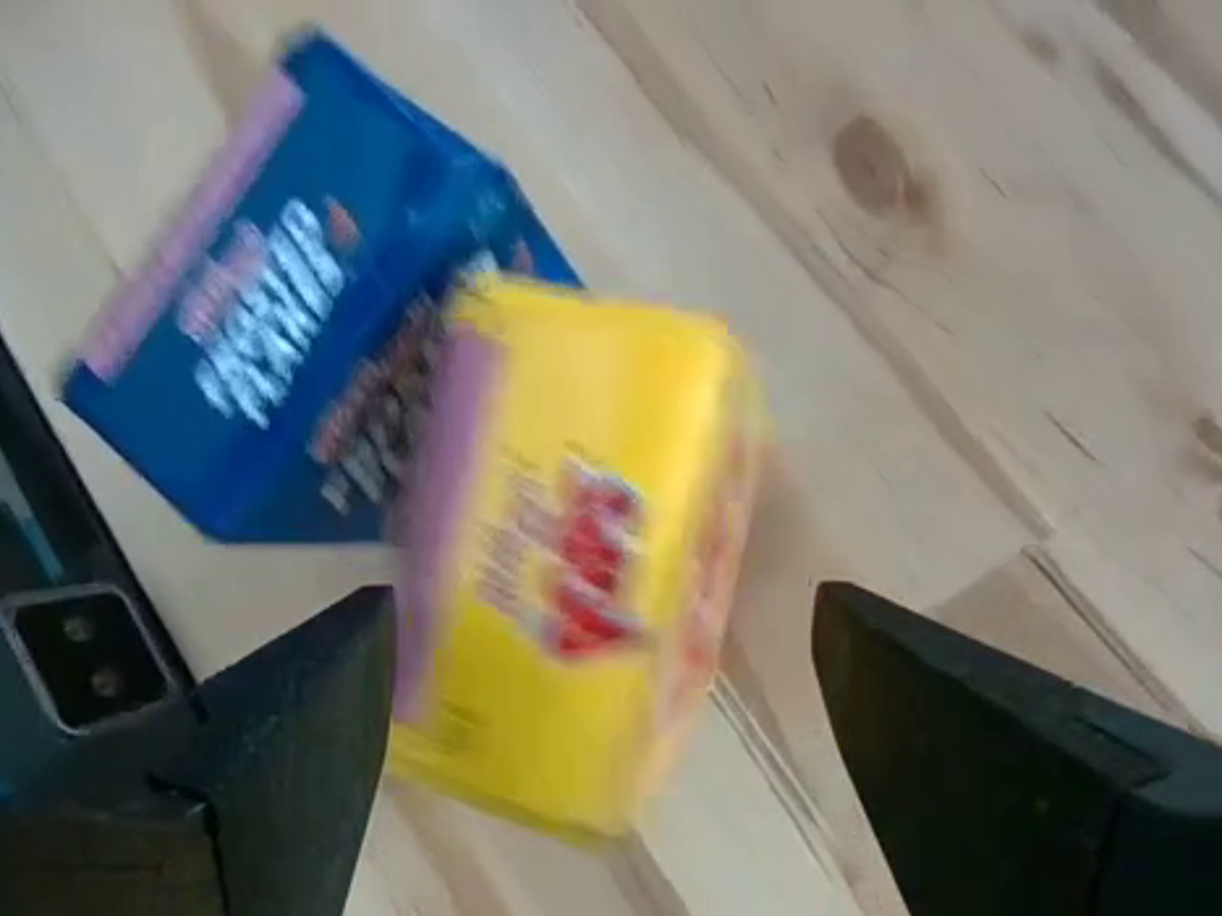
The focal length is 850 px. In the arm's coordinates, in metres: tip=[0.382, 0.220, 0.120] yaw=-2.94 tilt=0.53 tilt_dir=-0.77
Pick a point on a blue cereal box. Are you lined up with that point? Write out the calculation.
Blue cereal box: at (247, 383)
Where the gripper would land: (615, 615)
Gap right in the picture ~ -0.055 m
Gap up in the picture ~ 0.033 m
Picture right, in the arm's axes = (cos(yaw), sin(yaw)) = (cos(-2.94), sin(-2.94)) = (-0.980, -0.200)
Picture up, in the arm's axes = (-sin(yaw), cos(yaw)) = (0.200, -0.980)
Move = gap right * picture right + gap up * picture up = -0.055 * (-0.980, -0.200) + 0.033 * (0.200, -0.980) = (0.060, -0.021) m
Goal = tip + move = (0.382, 0.220) + (0.060, -0.021) = (0.442, 0.199) m
Length of the move = sqrt(0.060**2 + (-0.021)**2) = 0.064 m
Lined up (within 0.02 m)? 0.064 >= 0.02, so no
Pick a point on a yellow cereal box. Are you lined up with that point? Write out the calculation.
Yellow cereal box: at (584, 472)
Where the gripper would land: (615, 615)
Gap right in the picture ~ -0.003 m
Gap up in the picture ~ 0.019 m
Picture right, in the arm's axes = (cos(yaw), sin(yaw)) = (cos(-2.94), sin(-2.94)) = (-0.980, -0.200)
Picture up, in the arm's axes = (-sin(yaw), cos(yaw)) = (0.200, -0.980)
Move = gap right * picture right + gap up * picture up = -0.003 * (-0.980, -0.200) + 0.019 * (0.200, -0.980) = (0.007, -0.018) m
Goal = tip + move = (0.382, 0.220) + (0.007, -0.018) = (0.389, 0.202) m
Length of the move = sqrt(0.007**2 + (-0.018)**2) = 0.019 m
Lined up (within 0.02 m)? 0.019 < 0.02, so yes
